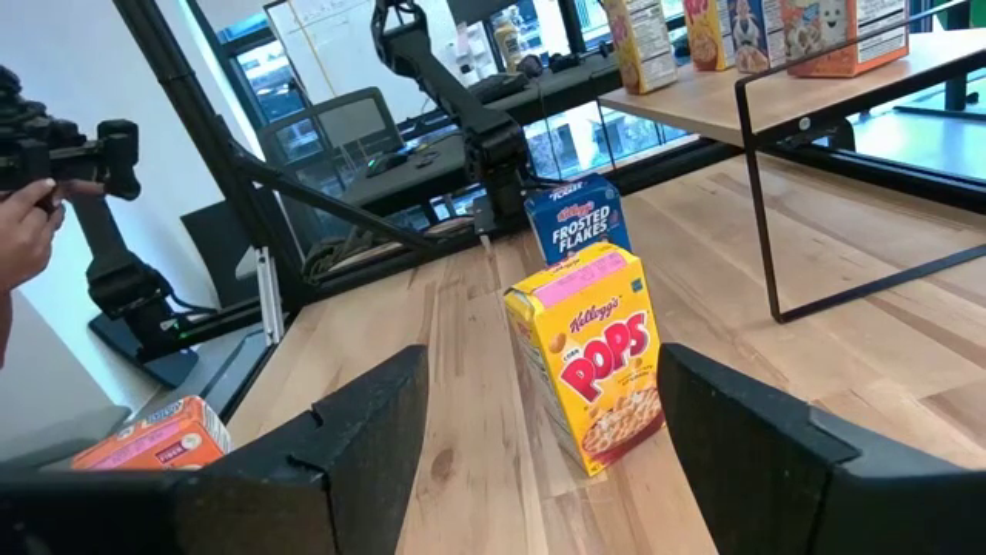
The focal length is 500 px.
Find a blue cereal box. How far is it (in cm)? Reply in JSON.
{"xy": [573, 213], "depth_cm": 41.7}
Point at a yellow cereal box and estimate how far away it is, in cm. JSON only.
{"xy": [580, 313], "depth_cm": 27.1}
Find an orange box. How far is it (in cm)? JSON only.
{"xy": [179, 438], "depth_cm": 27.8}
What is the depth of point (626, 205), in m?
0.707
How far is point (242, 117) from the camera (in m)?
3.462
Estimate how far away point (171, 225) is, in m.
3.234
